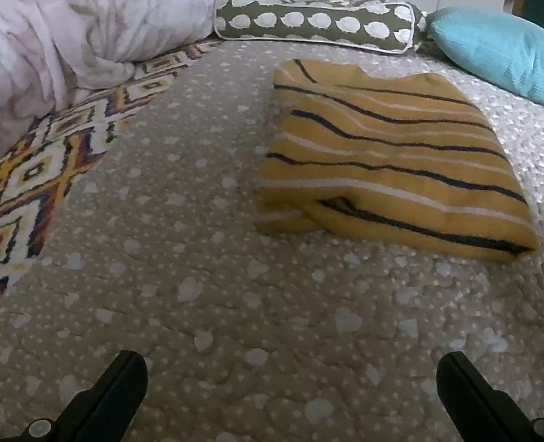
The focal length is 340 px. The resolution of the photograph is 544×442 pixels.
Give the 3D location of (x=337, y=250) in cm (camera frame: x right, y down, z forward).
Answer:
(4.5, 2.0, 23.1)

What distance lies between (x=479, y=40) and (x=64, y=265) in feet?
2.157

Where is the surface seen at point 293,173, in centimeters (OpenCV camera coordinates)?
(1.3, -3.0, 21.6)

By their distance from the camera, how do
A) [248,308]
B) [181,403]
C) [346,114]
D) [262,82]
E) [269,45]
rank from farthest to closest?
[269,45]
[262,82]
[346,114]
[248,308]
[181,403]

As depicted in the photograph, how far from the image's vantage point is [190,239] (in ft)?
0.786

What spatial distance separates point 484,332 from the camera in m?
0.176

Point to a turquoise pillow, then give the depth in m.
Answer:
(524,59), 0.438 m

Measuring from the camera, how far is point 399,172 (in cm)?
21.4

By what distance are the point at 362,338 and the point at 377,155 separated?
0.408 ft

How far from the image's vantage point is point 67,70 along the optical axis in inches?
16.24

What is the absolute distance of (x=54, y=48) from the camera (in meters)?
0.372

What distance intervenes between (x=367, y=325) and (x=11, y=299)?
0.803ft

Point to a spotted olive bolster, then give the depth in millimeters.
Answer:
[324, 20], 558 millimeters

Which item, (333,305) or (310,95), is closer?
(333,305)

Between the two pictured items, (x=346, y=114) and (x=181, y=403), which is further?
(x=346, y=114)

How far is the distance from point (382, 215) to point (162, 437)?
183mm

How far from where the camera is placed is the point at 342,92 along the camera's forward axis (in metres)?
0.285

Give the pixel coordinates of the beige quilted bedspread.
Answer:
[274,338]

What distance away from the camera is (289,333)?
18.3 cm

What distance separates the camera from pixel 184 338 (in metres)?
0.178
